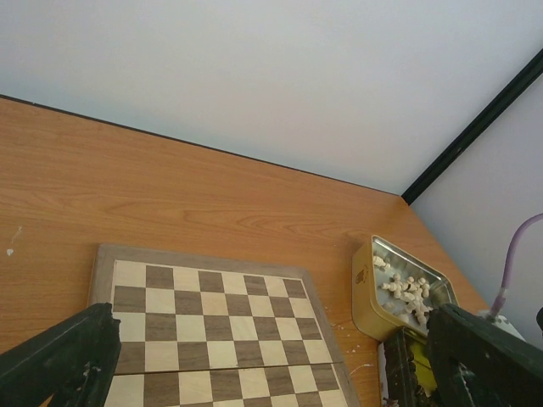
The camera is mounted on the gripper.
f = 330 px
- What's the distance from my viewpoint to the point at (377,228)? Tell me briefly.
- That's 76.3 centimetres.
- Figure out whether the point at (512,168) or the point at (119,66) is nearer the camera. Tell me briefly.
- I'd say the point at (119,66).
- Camera distance of the point at (500,380)? Tell me briefly.
- Roughly 6.7 centimetres.
- Could you estimate how far the point at (37,292) is from the camera? Tell me briefly.
- Estimated at 32.0 centimetres.
- What's the spatial distance between the point at (129,228) and the point at (512,168)? Tell me briefly.
- Straight line: 88.1 centimetres.
- Can you tell how much farther the camera is from the point at (129,228) than from the point at (439,320)? Tell me briefly.
- The point at (129,228) sits 34.0 centimetres further back.
- So how far is the point at (37,292) from the point at (500,380)? Tell me briefly.
- Somewhere around 37.5 centimetres.
